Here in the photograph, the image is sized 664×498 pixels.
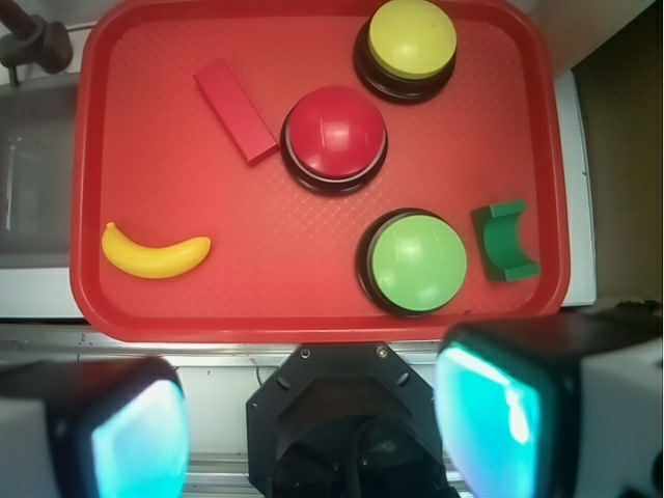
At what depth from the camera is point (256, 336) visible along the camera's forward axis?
0.265 m

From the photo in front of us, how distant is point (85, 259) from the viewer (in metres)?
0.268

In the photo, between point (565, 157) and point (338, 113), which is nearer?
point (338, 113)

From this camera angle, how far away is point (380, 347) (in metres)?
0.272

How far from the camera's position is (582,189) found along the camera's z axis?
295 millimetres

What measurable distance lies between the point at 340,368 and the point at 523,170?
0.758 feet

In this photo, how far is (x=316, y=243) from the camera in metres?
0.283

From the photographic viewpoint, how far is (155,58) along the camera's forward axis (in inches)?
11.38

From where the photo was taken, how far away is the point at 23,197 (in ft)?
0.922

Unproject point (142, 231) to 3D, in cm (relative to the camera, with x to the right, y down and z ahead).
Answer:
(-14.3, -1.8, 28.0)

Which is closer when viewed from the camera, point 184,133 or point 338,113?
point 338,113

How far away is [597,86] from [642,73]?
0.050 m

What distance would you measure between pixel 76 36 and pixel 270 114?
205mm

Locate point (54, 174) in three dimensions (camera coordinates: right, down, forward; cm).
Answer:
(-22.7, -6.9, 28.3)

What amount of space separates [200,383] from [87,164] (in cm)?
20.3

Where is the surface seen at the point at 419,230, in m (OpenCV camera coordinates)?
(0.077, -0.017, 0.252)

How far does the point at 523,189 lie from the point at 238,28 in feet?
0.943

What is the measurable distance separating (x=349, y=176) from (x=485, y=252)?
0.130 meters

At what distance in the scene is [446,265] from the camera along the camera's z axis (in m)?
0.248

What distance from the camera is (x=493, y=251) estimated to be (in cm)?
27.6
